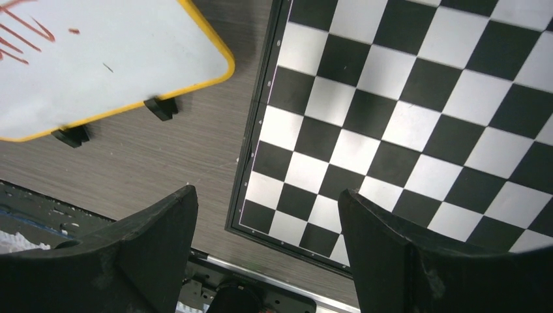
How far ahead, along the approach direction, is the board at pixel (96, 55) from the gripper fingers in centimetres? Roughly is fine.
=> 13 centimeters
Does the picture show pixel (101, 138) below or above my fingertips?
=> above
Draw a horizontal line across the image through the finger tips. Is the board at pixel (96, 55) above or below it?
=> above
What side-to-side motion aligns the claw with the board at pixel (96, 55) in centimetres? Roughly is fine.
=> left: 14 centimeters
